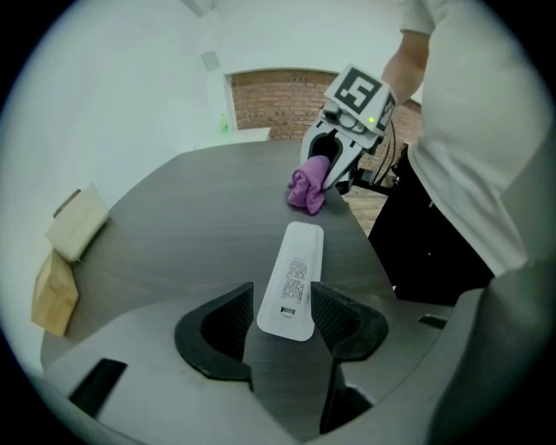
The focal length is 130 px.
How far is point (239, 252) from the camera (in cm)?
16.9
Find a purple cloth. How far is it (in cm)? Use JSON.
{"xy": [307, 178], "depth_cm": 19.2}
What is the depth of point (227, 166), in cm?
40.6
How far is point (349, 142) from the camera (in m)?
0.175
